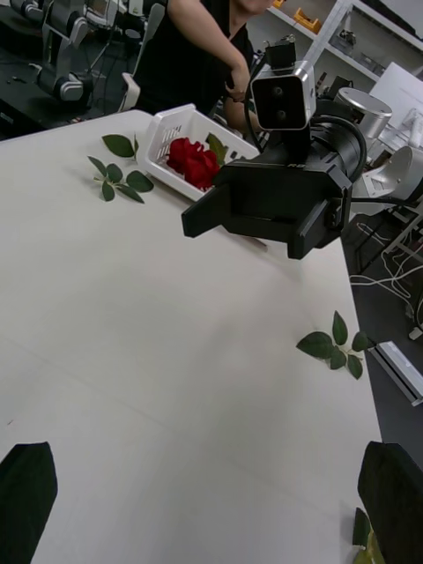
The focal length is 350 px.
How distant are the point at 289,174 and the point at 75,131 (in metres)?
0.616

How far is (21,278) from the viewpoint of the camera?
0.388m

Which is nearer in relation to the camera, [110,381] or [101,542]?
[101,542]

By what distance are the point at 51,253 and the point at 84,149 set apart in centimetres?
34.1

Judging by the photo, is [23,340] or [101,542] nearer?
[101,542]

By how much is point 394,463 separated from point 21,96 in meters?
2.569

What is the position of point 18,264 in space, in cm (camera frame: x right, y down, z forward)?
(-22.3, -2.0, 40.0)

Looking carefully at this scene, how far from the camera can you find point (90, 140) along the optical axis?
28.56 inches

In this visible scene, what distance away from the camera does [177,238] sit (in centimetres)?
60.6

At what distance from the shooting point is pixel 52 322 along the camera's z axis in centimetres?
36.6

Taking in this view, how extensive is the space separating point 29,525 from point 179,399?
29.4cm

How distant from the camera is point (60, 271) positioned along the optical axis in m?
0.423

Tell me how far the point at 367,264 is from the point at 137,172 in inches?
124.93

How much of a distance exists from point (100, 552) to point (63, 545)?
26 mm

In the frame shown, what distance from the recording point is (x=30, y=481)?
8.6 cm

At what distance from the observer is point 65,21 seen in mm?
1877

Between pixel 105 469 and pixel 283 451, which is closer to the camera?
pixel 105 469

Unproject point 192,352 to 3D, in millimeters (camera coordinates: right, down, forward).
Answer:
(-21, 88, 429)

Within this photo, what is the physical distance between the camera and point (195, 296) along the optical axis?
51.1cm

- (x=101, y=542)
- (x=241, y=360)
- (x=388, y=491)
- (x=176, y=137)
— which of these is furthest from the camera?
(x=176, y=137)

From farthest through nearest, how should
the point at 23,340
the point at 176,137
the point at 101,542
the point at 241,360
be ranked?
the point at 176,137 > the point at 241,360 > the point at 23,340 > the point at 101,542

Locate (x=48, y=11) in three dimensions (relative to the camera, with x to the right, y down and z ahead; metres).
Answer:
(-0.904, -1.530, 1.926)

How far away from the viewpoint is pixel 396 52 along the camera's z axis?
4.555 m
